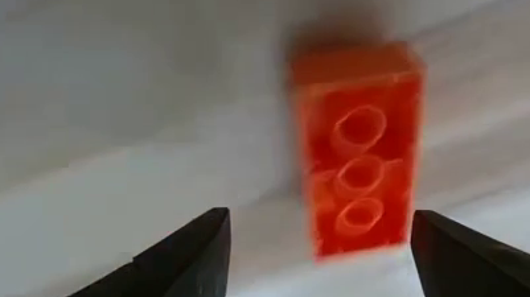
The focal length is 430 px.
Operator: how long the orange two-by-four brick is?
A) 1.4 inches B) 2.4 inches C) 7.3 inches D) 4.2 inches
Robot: B
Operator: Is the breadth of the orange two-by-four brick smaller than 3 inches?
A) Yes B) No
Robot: A
